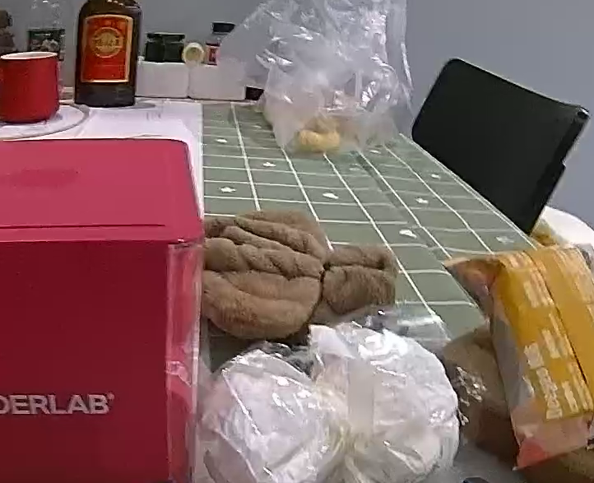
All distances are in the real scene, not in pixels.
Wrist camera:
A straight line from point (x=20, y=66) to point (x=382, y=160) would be 48.8 cm long.
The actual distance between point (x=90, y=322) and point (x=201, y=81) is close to 87.3 cm.
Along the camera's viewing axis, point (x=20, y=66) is 73.8 cm out.
